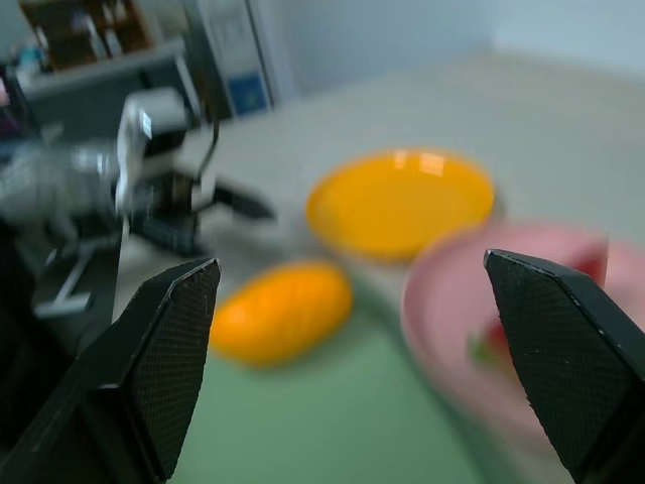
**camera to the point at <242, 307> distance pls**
About 27.8cm

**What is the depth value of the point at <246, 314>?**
About 27.4cm

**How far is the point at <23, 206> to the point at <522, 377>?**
About 41.7cm

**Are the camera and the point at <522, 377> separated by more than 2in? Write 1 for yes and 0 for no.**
1

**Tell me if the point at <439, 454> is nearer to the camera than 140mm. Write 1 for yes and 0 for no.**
0

